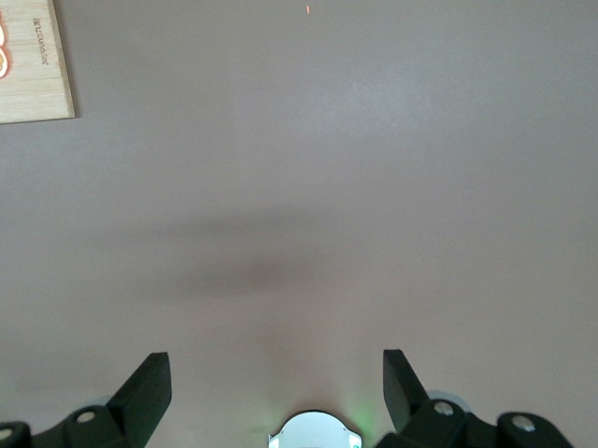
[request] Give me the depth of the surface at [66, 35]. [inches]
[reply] Somewhere near 23.6in.
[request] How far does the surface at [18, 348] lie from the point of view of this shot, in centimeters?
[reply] About 73.3cm from the camera.
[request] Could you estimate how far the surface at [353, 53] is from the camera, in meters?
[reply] Its depth is about 0.585m.
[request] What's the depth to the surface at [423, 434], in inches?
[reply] 3.7in, roughly.
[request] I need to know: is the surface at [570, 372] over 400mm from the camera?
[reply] Yes
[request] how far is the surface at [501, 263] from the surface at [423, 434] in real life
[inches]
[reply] Roughly 25.4in in a straight line.
